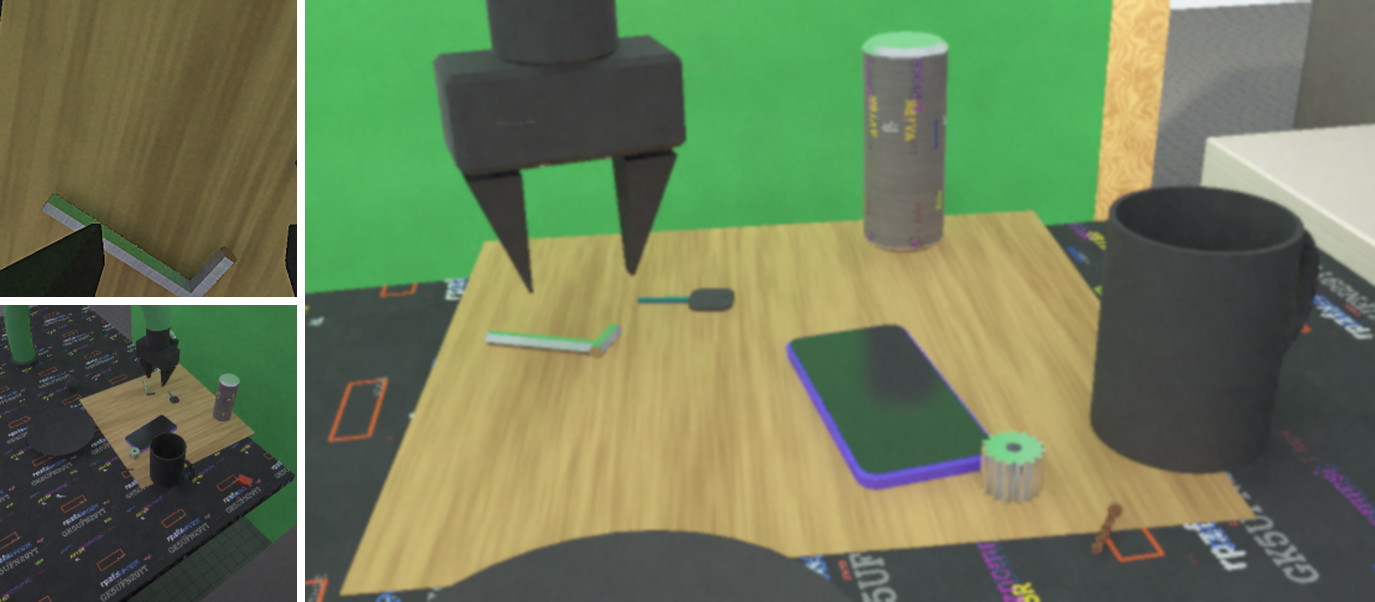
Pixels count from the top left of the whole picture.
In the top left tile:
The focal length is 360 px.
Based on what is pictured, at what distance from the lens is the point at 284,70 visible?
11.5cm

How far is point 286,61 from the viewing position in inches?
4.50

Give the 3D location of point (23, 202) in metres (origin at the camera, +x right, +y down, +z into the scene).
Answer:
(-0.047, 0.021, 0.143)

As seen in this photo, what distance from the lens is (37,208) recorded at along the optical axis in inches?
5.62

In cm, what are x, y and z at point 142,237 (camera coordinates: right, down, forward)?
(-0.2, 3.5, 14.0)

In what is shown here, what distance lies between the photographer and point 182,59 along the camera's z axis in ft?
0.390

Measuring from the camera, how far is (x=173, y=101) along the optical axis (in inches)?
4.86

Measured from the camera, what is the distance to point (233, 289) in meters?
0.142

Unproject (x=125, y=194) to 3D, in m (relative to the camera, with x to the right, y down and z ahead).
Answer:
(-0.008, 0.017, 0.136)

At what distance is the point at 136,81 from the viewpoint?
0.123m

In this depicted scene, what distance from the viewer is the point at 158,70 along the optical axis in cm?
12.1

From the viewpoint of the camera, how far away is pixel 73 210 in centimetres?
13.5
